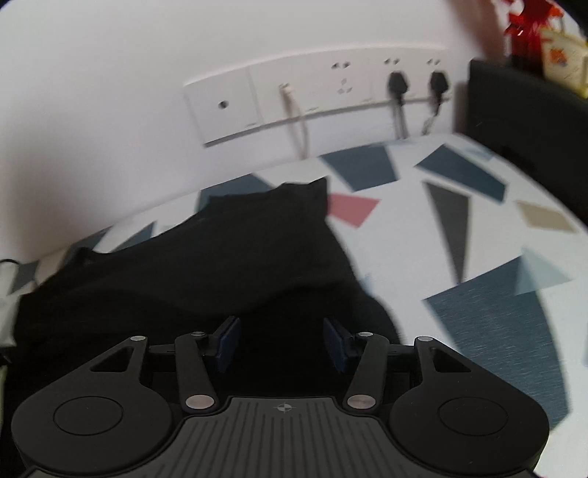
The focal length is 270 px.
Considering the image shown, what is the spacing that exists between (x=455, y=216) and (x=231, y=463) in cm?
27.4

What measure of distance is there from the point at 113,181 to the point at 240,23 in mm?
286

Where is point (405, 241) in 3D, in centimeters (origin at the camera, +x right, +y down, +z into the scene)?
(11.1, -1.4, 22.1)

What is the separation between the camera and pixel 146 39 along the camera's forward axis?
23.5 centimetres

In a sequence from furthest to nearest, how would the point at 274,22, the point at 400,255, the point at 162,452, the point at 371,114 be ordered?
the point at 371,114, the point at 274,22, the point at 400,255, the point at 162,452

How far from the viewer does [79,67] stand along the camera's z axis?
22.9 cm

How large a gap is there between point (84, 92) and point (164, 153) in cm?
16.0

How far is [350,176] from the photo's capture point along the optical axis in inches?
12.31

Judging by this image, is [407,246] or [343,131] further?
[343,131]

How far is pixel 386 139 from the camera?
0.383 meters

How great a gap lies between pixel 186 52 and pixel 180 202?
210mm

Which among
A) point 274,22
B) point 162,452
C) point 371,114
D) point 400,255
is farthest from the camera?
point 371,114

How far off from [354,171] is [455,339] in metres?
0.237

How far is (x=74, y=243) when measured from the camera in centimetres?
38.9

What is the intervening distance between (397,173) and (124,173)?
373mm

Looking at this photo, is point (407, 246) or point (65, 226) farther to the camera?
point (65, 226)

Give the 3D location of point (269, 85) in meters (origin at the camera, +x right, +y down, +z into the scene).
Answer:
(-0.011, -0.221, 0.306)

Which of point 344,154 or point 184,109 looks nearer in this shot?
point 184,109

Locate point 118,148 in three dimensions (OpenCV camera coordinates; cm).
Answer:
(-22.8, -15.4, 32.0)

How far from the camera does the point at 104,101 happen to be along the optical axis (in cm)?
27.3

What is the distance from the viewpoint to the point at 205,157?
0.359 meters

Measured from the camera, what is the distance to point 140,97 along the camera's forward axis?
0.933 ft

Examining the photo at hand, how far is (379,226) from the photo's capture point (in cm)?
24.1
